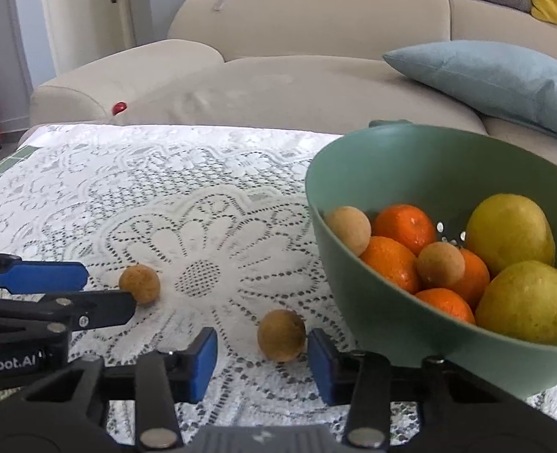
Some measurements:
When the spot at column 87, row 42 and the spot at column 60, row 419 are compared by camera distance, the farther is the spot at column 87, row 42.
When the spot at column 293, row 364 and the spot at column 64, row 158 are compared by camera distance, the farther is the spot at column 64, row 158.
When the spot at column 144, row 14 and the spot at column 454, row 292 are compared by camera distance, the farther is the spot at column 144, row 14.
The vector from the spot at column 87, row 42 to the spot at column 454, row 292 has a length of 285.8 centimetres.
The z-distance from the camera to the spot at column 244, row 182 is 34.3 centimetres.
The spot at column 64, row 158 lies at a distance from the spot at column 60, row 419 of about 50.8 centimetres.
The vector from the spot at column 144, row 14 to the spot at column 293, row 364 has a length of 302.6 centimetres.
